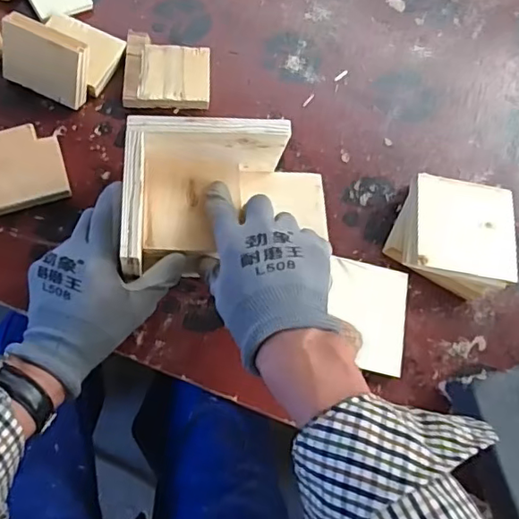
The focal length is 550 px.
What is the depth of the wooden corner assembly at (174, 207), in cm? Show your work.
Edges: (125, 138), (290, 138)
Actual span ≈ 14.4 cm
Apparent span = 290 − 125 = 165 px
Distance = focal length × actual span / apparent span = 550 × 14.4 / 165 = 48.0 cm
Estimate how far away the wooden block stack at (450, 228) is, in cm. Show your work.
Edges: (382, 248), (516, 247)
Actual span ≈ 12.8 cm
Apparent span = √((516 − 382)² + (248 − 247)²) = 134 px
Distance = focal length × actual span / apparent span = 550 × 12.8 / 134 = 52.5 cm
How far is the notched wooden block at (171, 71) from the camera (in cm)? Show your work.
Edges: (123, 71), (210, 71)
Actual span ≈ 9.4 cm
Apparent span = 210 − 123 = 87 px
Distance = focal length × actual span / apparent span = 550 × 9.4 / 87 = 59.4 cm
